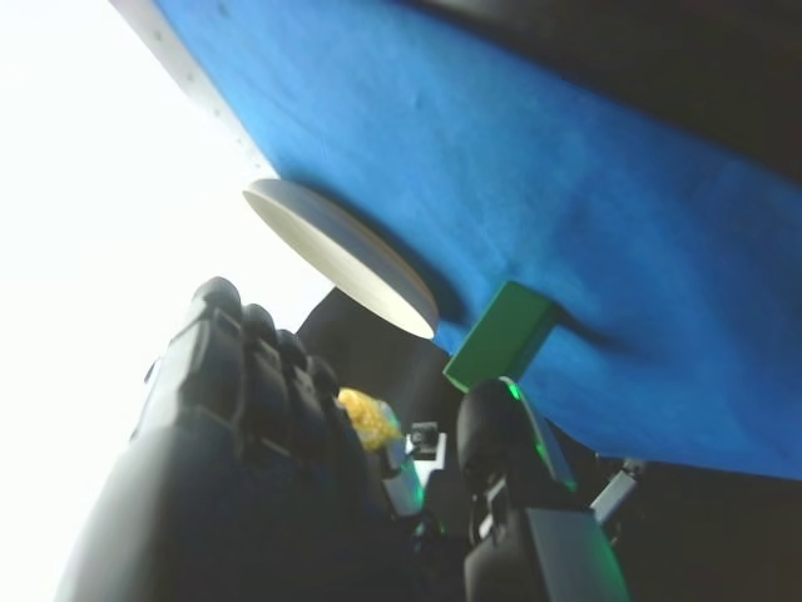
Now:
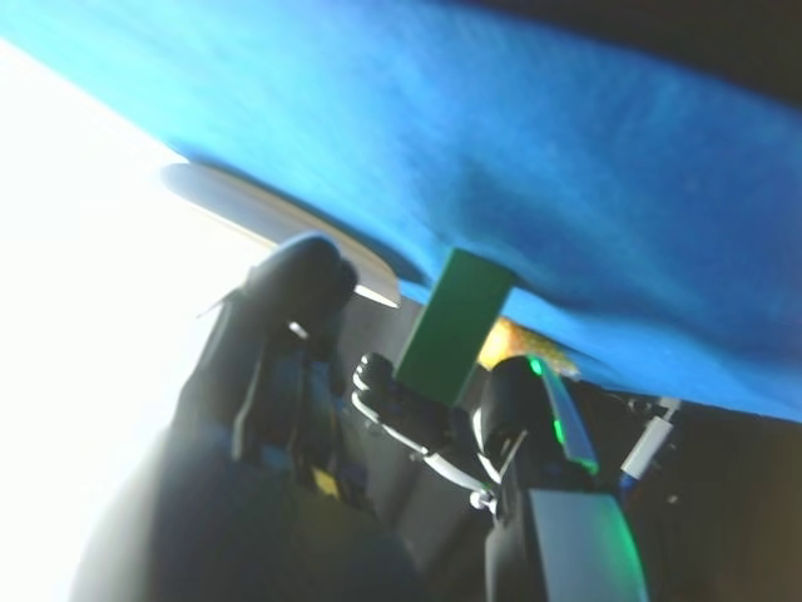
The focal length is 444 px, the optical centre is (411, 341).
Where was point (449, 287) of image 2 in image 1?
[509, 310]
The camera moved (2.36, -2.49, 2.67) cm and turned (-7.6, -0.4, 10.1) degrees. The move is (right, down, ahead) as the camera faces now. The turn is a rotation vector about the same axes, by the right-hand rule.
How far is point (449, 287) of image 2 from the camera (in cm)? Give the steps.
In image 1: (509, 310)
Lens distortion: small
Corrected for the turn = (509, 310) rotated by (7.6, 0.4, -10.1) degrees = (502, 233)
Parallax in y = 233 − 287 = -54 px
Pixels from centre = 233 − 341 = -108 px
Depth = (focal length × move down − pixels from centre × move ahead) ÷ parallax = (444 × (-2.49) − (-108) × 2.67) ÷ (-54) = (-1105.56 − (-288.36)) ÷ (-54) = -817.2 ÷ (-54) = 15.1 cm
